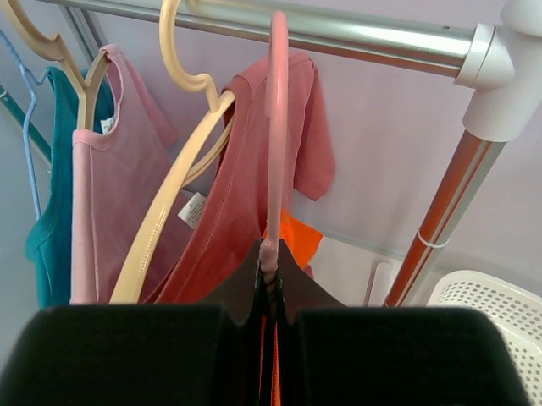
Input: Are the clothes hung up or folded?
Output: hung up
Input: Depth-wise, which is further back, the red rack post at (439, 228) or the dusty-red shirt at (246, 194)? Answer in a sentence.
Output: Of the red rack post at (439, 228) and the dusty-red shirt at (246, 194), the more distant from the viewpoint is the dusty-red shirt.
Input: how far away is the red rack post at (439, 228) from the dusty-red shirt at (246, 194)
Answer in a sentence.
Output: Taking depth into account, the dusty-red shirt at (246, 194) and the red rack post at (439, 228) are 0.168 m apart.
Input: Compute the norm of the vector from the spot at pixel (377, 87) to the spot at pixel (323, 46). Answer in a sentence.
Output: The estimated distance from the spot at pixel (323, 46) to the spot at pixel (377, 87) is 0.287 m.
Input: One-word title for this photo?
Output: Laundry
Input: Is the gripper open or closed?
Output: closed on a hanger
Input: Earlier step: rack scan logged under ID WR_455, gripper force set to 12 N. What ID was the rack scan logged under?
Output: The rack scan was logged under WR_455.
